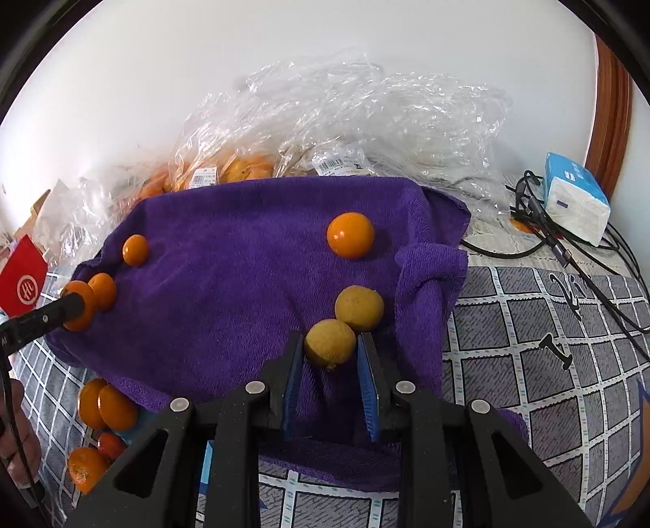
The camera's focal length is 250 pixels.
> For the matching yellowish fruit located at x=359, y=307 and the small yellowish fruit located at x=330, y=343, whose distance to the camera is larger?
The matching yellowish fruit.
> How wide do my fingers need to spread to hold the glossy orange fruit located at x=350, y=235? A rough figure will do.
About 0.03 m.
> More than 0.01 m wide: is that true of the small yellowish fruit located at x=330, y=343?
Yes.
